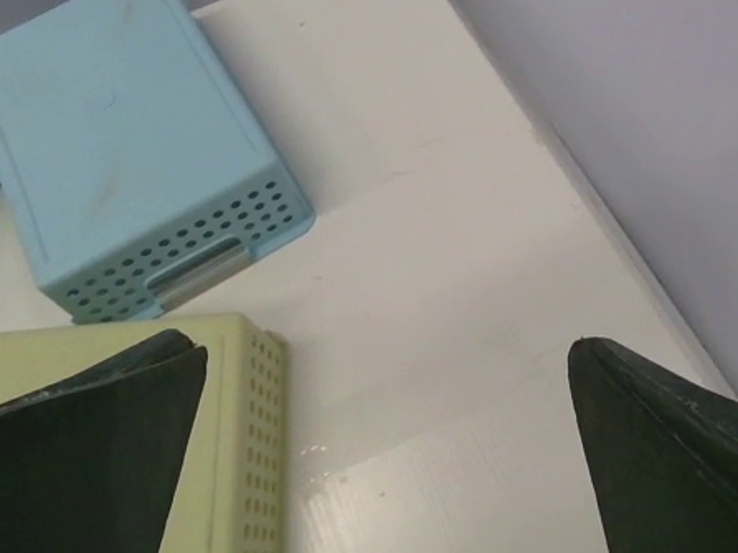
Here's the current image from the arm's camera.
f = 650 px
[INFO] depth to the surface at (306, 124): 58 centimeters.
[INFO] nearer to lens (the surface at (393, 212) / the green container near (225, 537)): The green container near (225, 537).
[INFO] viewer distance to the surface at (129, 281): 47 centimeters.
[INFO] the surface at (525, 85) depth estimate: 60 centimeters.
